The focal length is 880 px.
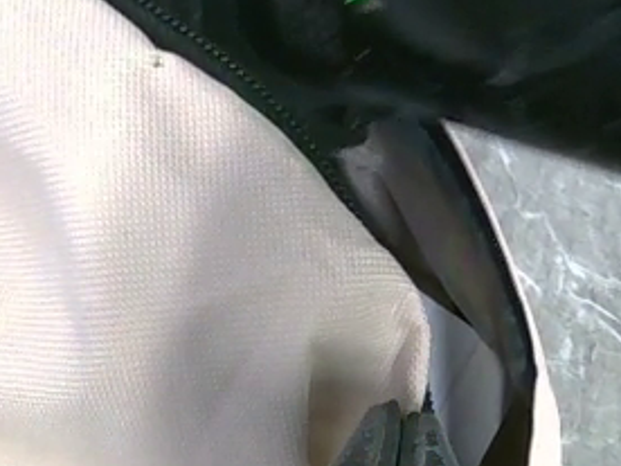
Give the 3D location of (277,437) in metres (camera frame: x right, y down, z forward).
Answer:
(-0.006, 0.040, 0.171)

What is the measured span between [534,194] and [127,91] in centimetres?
28.1

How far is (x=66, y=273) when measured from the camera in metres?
0.17

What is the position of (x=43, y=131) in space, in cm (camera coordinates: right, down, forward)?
(-4.6, -1.7, 16.4)

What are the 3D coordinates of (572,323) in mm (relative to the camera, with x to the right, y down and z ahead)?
(121, 41, 393)

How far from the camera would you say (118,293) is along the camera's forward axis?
167mm

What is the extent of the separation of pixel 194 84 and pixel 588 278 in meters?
0.29

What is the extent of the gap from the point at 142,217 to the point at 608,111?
8.2 centimetres

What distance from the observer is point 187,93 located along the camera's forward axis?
157mm

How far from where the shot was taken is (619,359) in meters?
0.39

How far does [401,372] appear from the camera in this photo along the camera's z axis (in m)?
0.16

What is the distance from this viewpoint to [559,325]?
391 mm

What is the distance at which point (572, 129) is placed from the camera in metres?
0.14

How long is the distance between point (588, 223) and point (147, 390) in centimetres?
28.6

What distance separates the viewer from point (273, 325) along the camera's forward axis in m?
0.17

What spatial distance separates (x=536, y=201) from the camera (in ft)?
1.33

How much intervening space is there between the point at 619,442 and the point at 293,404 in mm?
266

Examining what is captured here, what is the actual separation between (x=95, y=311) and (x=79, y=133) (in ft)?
0.11
